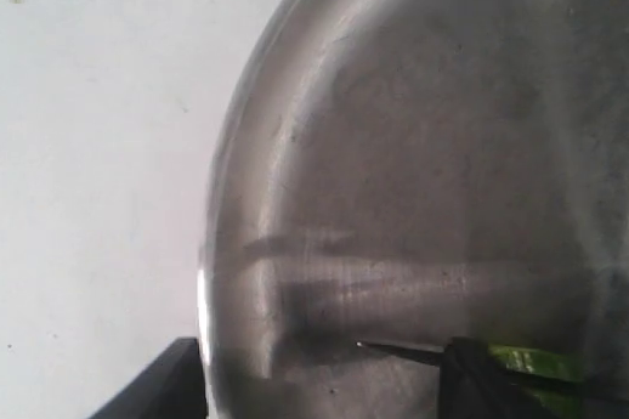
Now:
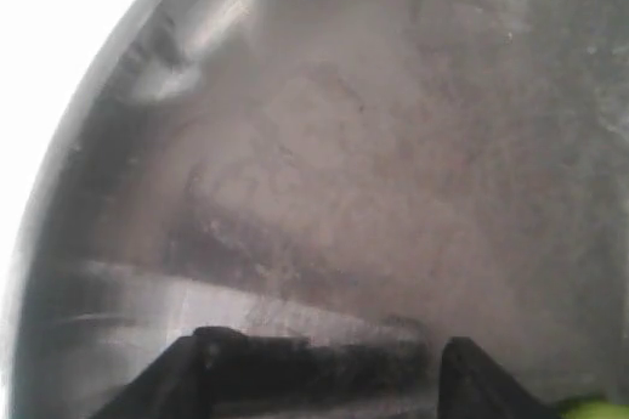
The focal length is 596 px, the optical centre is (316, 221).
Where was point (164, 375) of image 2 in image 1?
on the gripper
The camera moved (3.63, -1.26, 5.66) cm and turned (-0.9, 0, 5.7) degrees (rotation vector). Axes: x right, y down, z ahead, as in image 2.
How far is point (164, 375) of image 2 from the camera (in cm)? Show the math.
In image 1: it moves with the camera, so can't triangulate
Depth ≈ 9.8 cm
